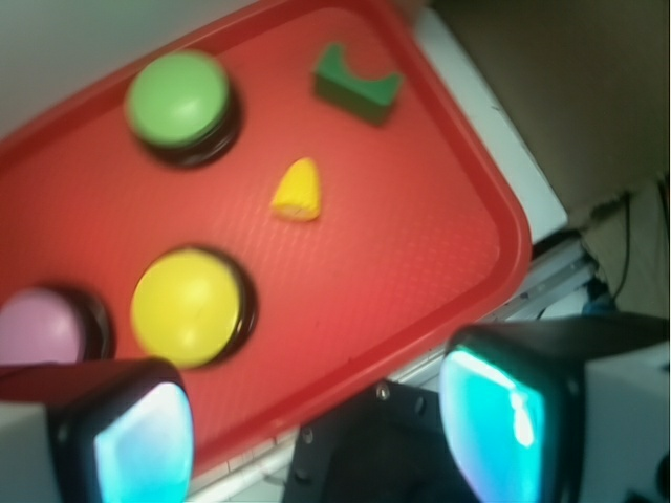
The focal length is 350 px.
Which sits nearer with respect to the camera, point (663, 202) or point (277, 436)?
point (277, 436)

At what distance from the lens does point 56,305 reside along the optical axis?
0.724ft

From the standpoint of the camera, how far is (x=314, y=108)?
27.5 cm

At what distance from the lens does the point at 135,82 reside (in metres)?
0.24

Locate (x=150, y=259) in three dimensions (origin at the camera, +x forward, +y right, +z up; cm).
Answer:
(25.6, -12.6, -0.2)

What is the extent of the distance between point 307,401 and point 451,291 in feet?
0.44

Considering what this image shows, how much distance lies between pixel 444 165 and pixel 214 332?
21.3cm

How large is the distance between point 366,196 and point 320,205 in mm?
37

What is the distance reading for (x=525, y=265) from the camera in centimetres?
25.3

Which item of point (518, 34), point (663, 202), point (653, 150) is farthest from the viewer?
point (663, 202)

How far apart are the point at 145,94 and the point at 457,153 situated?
23.8cm

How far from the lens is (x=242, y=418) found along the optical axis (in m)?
0.24

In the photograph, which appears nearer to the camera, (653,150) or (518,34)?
(653,150)

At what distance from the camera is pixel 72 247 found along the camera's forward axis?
256 mm

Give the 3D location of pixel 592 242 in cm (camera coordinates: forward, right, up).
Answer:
(26.1, 21.8, 1.1)

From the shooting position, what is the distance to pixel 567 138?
0.25 metres

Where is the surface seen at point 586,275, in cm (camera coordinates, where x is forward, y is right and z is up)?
(26.3, 21.4, -1.5)

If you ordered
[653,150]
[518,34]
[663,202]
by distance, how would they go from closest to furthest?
1. [653,150]
2. [518,34]
3. [663,202]

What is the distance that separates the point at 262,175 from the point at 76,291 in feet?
0.54

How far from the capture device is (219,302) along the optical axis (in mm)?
220

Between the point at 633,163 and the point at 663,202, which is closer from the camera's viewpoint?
the point at 633,163

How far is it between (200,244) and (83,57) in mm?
169

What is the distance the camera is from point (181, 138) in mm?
238
